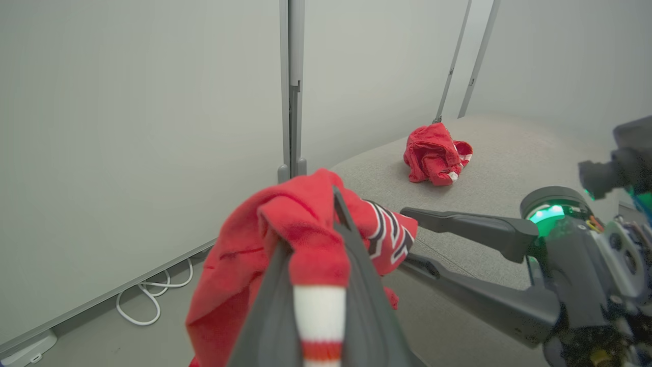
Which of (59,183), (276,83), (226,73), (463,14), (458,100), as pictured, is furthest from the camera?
(458,100)

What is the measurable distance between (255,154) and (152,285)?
469 mm

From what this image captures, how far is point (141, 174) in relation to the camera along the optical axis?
1.759ft

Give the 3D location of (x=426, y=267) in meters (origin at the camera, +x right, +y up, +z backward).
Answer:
(0.057, -0.052, -0.140)

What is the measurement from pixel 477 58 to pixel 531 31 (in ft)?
0.79

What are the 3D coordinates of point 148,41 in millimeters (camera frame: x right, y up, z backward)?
(-332, 252, -453)

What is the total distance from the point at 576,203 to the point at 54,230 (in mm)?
766

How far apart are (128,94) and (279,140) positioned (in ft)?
1.28

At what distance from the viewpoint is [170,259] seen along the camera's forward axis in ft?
2.19

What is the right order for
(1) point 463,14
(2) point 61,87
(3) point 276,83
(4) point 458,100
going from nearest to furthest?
(2) point 61,87 → (3) point 276,83 → (1) point 463,14 → (4) point 458,100

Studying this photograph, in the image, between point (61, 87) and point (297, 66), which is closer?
point (61, 87)

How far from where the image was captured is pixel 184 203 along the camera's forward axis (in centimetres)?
63.4

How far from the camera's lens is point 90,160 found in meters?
0.46

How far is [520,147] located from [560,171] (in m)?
0.14

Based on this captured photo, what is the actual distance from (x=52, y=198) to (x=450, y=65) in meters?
1.60

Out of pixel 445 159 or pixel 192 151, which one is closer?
pixel 445 159

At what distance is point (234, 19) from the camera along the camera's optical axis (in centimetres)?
54.5

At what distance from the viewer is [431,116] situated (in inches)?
56.31

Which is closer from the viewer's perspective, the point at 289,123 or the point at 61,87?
the point at 61,87

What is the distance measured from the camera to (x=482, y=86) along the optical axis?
1272 millimetres

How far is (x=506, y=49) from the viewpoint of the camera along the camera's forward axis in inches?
44.64

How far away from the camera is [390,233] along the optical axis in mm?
116

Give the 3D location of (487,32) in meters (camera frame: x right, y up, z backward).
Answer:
(0.781, 0.688, -1.169)
